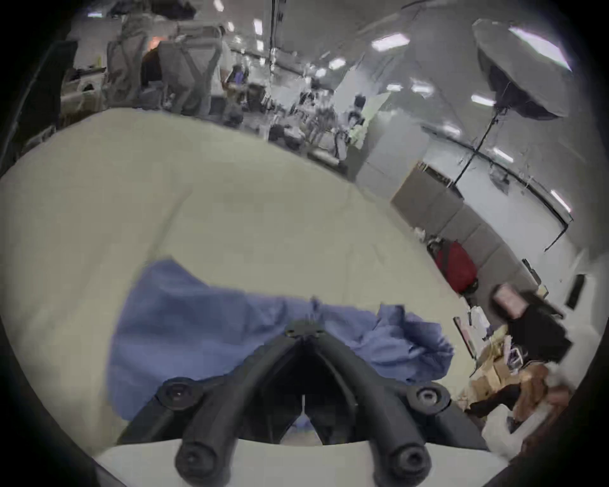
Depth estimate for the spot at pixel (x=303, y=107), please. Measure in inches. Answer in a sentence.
Along the camera's viewing axis, the spot at pixel (x=303, y=107) is 110.4 inches out.

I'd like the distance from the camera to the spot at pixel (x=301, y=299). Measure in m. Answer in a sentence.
The distance between the lens and the spot at pixel (x=301, y=299) is 0.226 meters.

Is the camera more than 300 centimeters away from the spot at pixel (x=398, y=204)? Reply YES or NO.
NO

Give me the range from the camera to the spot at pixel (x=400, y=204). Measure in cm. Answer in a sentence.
The spot at pixel (x=400, y=204) appears at a camera distance of 115.8 centimeters.

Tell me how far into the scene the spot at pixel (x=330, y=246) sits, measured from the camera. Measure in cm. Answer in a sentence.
Along the camera's viewing axis, the spot at pixel (x=330, y=246) is 36.7 centimeters out.

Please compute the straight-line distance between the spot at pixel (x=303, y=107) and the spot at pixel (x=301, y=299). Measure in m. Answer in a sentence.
The direct distance between the spot at pixel (x=303, y=107) and the spot at pixel (x=301, y=299) works out to 3.711 meters.

